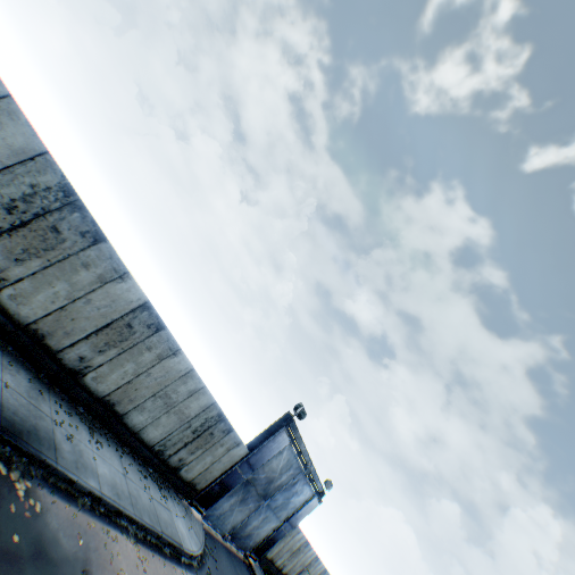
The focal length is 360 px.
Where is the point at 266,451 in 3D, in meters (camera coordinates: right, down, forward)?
(-1.07, 8.35, 19.50)

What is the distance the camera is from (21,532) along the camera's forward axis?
23.0 feet

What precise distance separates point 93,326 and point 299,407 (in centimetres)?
1199

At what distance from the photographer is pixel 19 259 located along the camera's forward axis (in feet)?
29.1

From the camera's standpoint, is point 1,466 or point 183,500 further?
point 183,500

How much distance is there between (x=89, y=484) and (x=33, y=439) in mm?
2178

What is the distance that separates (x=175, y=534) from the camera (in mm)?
13912

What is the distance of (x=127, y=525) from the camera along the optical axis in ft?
36.7

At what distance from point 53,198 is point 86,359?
5.06 meters

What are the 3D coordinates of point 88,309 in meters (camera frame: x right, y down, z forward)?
(-5.62, 0.58, 10.46)

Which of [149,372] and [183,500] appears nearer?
[149,372]

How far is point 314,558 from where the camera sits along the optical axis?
33.6 m

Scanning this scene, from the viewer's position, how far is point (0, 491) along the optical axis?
7.05m

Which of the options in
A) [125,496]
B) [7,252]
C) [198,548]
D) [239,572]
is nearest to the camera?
[7,252]

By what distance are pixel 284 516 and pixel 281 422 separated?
9.67 meters

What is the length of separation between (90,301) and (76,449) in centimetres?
393

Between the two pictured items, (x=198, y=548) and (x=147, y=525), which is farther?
(x=198, y=548)

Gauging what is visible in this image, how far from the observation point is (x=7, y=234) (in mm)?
8460

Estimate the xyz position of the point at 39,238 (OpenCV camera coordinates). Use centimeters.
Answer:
(-599, -123, 884)

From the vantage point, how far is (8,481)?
7400mm

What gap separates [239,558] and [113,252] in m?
21.0

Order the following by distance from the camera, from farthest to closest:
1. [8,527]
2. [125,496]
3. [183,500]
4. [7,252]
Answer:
[183,500] → [125,496] → [7,252] → [8,527]

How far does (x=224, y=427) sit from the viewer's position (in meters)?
16.7
